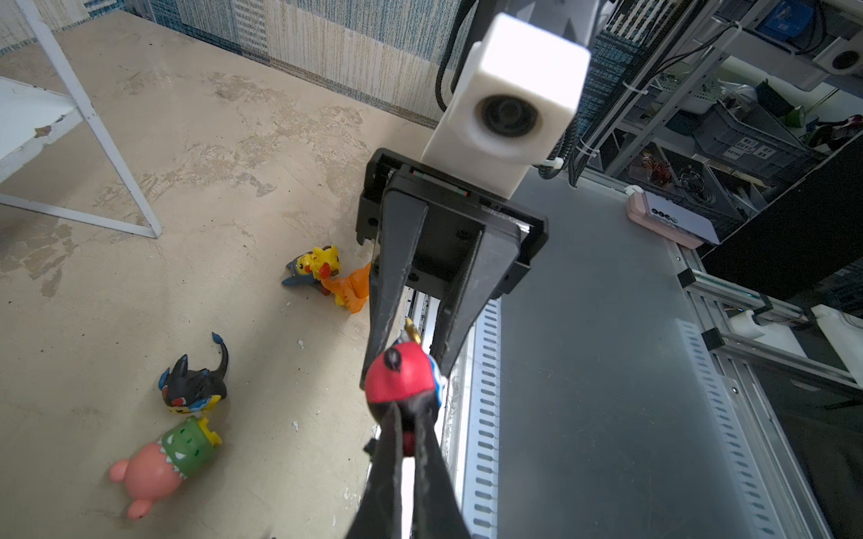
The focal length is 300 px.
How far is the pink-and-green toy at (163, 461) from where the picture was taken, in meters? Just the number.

0.240

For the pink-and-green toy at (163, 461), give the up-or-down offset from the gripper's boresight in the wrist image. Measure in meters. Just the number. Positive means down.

+0.154

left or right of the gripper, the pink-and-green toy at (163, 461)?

left

